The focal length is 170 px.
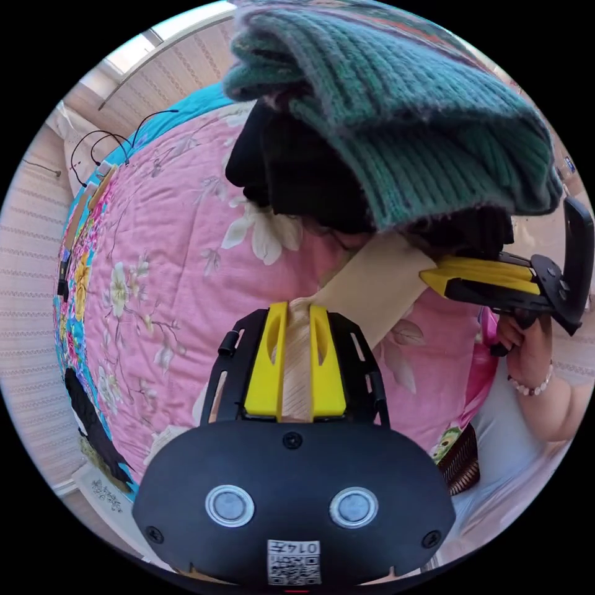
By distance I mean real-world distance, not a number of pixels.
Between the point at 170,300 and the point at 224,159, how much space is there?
237 mm

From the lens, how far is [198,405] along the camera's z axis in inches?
8.05

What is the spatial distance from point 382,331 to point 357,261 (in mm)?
76

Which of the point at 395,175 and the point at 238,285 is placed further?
the point at 238,285

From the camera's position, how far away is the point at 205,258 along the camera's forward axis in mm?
208

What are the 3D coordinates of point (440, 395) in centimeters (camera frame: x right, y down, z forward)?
(17.8, 11.5, 15.9)

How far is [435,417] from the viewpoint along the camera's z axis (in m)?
0.158

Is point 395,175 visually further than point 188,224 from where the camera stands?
No

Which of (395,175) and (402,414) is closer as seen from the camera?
(395,175)

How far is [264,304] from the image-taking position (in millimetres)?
190

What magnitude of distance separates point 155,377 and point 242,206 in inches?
11.77

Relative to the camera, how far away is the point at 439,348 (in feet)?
0.537

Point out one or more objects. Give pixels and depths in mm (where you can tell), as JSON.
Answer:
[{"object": "pink floral quilted bedspread", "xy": [167, 260], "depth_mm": 219}, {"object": "black knit garment", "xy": [297, 180], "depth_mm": 92}, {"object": "chunky green ribbed knit sweater", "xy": [403, 105]}, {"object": "white long sleeve shirt", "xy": [379, 282]}, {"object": "beaded bracelet", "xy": [533, 387]}]

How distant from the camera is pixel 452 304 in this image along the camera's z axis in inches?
6.36

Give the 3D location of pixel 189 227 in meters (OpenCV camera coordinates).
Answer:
(-0.162, -0.114, 0.214)

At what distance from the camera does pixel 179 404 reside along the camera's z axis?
8.25 inches

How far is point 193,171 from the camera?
0.708 feet

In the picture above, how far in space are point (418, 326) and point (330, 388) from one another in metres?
0.154
